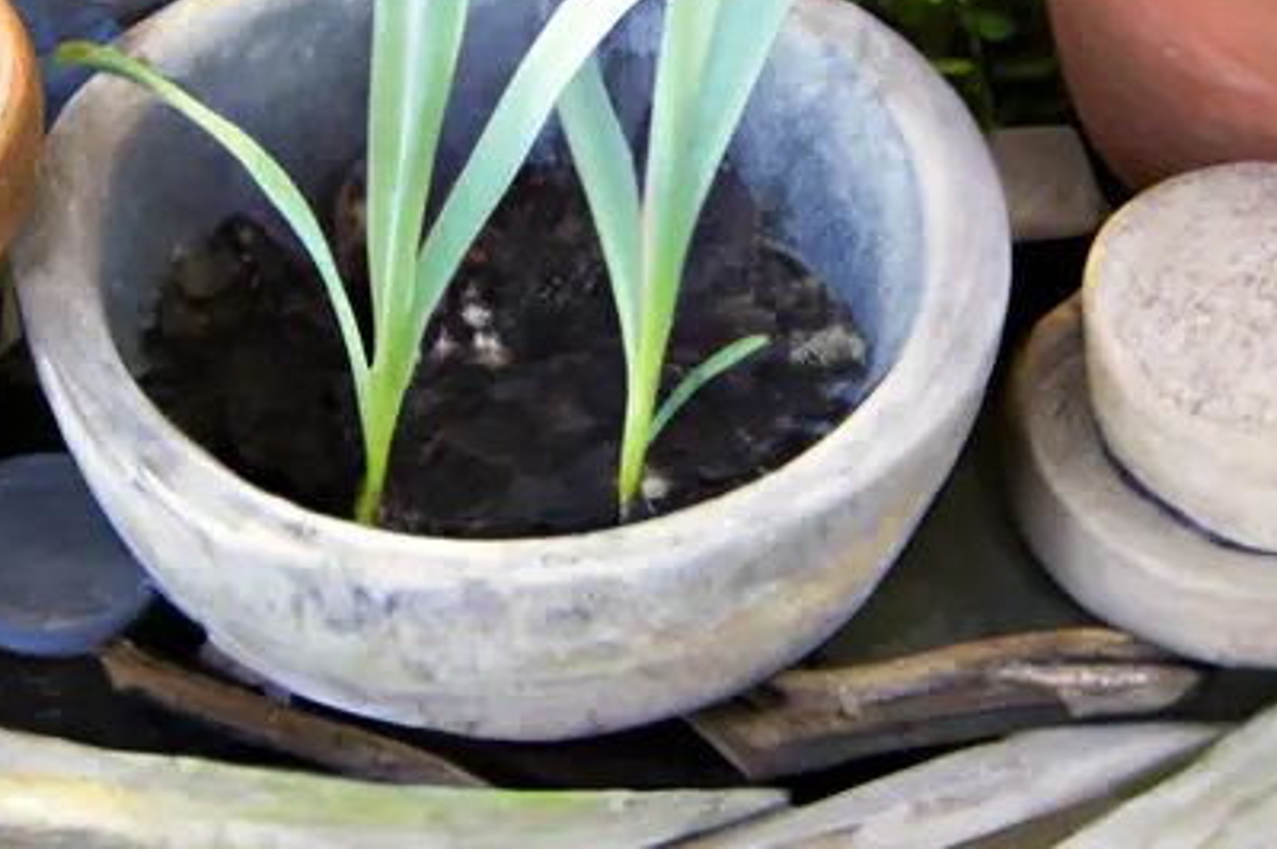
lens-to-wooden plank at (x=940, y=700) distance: 64.3 centimetres
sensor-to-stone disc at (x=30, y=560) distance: 67.9 centimetres
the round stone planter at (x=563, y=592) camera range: 55.9 centimetres
